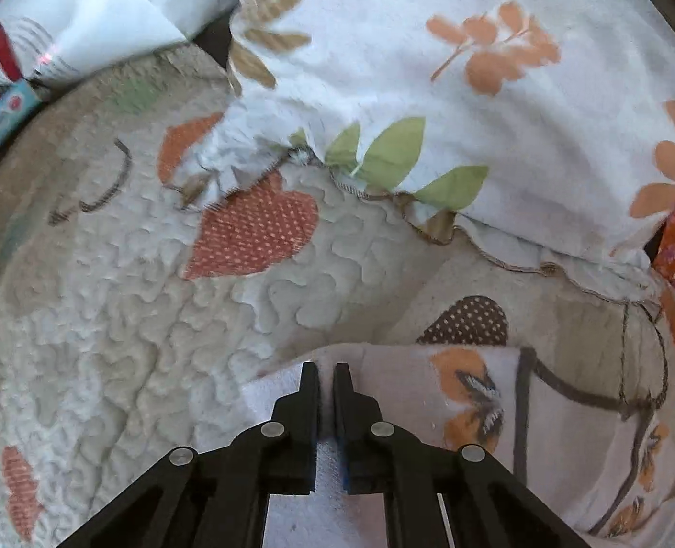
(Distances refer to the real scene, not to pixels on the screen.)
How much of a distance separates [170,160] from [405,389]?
19.5 cm

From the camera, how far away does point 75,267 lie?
129 millimetres

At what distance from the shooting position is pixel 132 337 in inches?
4.64

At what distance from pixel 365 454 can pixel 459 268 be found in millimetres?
101

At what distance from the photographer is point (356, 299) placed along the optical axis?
0.132m

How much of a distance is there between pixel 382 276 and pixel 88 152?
270 millimetres

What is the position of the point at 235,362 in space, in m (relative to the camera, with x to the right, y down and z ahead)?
(-0.044, 0.038, 0.118)

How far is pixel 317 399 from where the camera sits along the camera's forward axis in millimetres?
96

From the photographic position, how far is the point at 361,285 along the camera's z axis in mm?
135

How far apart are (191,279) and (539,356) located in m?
0.179

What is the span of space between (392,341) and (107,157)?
251mm

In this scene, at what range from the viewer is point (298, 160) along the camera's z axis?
16.7cm

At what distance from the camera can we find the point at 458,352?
0.387ft

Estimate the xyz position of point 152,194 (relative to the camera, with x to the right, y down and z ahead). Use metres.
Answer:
(-0.116, -0.053, 0.155)

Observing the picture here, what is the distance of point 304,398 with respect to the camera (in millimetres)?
95

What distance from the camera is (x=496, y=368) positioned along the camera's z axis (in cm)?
11.6

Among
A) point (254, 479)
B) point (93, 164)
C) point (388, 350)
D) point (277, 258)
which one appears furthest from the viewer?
point (93, 164)

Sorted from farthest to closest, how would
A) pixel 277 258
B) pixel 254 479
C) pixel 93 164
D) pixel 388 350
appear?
1. pixel 93 164
2. pixel 277 258
3. pixel 388 350
4. pixel 254 479

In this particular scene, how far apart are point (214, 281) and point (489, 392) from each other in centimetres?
13.8

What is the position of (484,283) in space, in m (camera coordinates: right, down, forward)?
(0.074, 0.004, 0.135)

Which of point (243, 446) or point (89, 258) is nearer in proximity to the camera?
point (243, 446)

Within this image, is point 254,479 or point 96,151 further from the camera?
point 96,151
